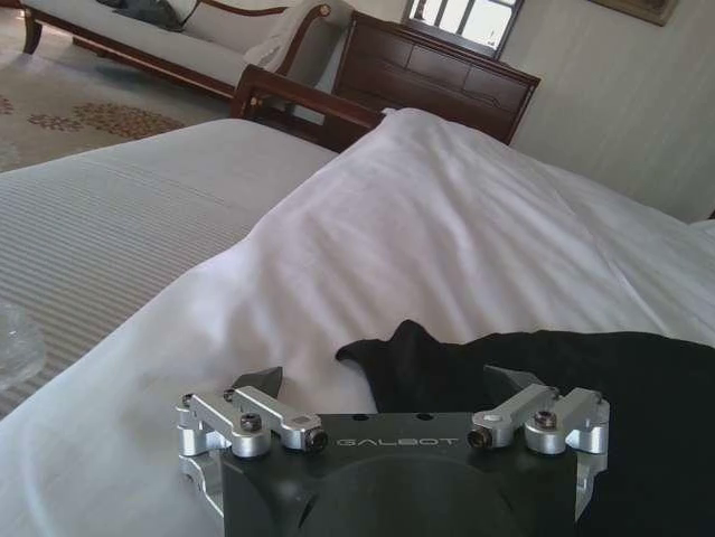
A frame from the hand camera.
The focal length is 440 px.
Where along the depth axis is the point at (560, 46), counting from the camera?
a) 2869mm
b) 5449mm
a
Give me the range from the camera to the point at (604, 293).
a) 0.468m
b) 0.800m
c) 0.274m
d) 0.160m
a
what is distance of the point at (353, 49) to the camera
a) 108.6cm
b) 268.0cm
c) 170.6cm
b
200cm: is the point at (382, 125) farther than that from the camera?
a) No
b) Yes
a
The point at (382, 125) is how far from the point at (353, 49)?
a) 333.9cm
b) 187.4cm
b
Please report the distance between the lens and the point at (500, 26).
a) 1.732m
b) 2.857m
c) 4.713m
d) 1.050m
b
